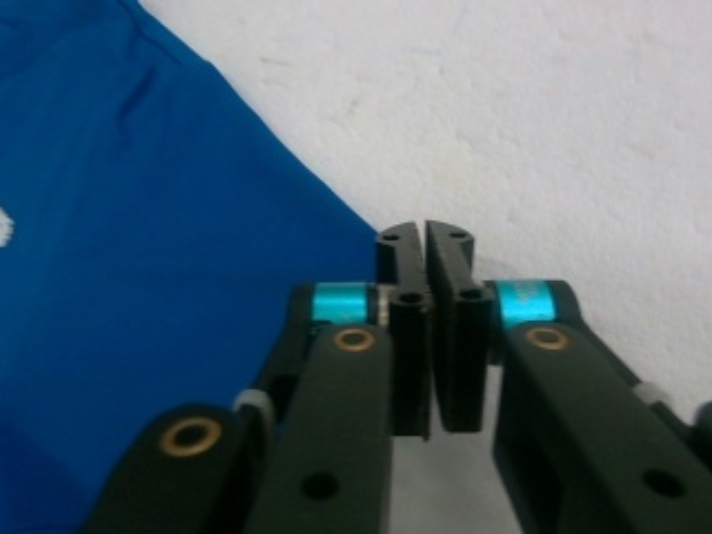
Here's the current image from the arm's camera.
Is distance camera to point column 212, row 372 smaller than 9cm?
(a) No
(b) Yes
a
Is distance camera to point column 132, row 230 smaller than 10cm?
(a) No
(b) Yes
a
Is distance camera to point column 65, row 256 smaller than 30cm?
(a) No
(b) Yes
b
Is distance camera to point column 156, row 345 smaller than 24cm?
(a) No
(b) Yes
b
Is distance camera to point column 383, row 288 smaller than 4cm?
(a) Yes
(b) No
b
Is distance camera to point column 143, row 381 smaller than 30cm?
(a) No
(b) Yes
b
how far away is point column 230, row 199 from the camera in this shot
(a) 14.2cm
(b) 7.3cm
a
Please give distance of point column 230, row 199 from point column 156, row 345.
(a) 2.3cm
(b) 4.5cm
(c) 17.9cm
(d) 9.0cm
b
